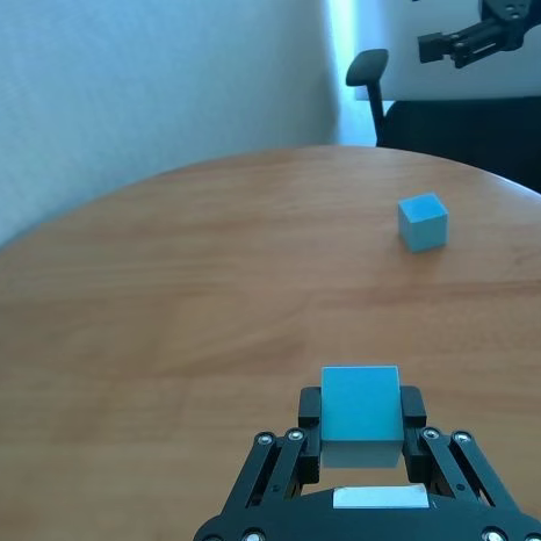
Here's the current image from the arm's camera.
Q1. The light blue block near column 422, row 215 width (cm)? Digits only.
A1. 3.7

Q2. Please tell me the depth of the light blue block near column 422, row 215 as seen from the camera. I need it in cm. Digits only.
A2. 34.2

